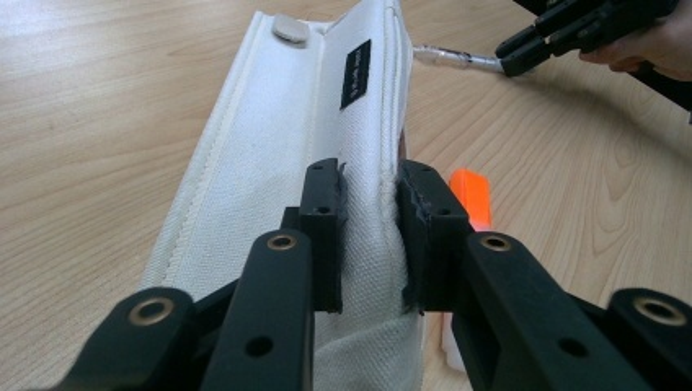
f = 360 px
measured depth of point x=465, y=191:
22 centimeters
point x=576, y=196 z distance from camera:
27 centimeters
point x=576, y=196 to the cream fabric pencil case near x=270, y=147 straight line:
23 centimeters
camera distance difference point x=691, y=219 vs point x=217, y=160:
11 centimeters
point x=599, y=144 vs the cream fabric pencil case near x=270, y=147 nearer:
the cream fabric pencil case near x=270, y=147
